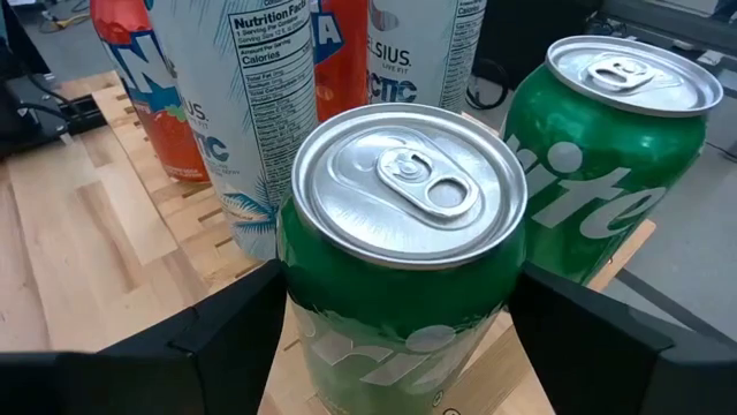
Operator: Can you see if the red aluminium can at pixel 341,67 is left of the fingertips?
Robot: Yes
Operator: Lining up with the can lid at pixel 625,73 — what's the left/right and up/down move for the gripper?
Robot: 75 mm to the right, then 55 mm up
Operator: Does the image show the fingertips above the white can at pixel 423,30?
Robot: No
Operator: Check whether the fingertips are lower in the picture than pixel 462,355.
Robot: No
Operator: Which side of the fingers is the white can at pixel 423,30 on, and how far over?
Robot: 15 mm to the right
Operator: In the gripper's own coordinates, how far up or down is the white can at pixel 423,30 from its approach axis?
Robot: 72 mm up
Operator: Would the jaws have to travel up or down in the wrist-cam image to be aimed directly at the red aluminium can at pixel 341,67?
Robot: Up
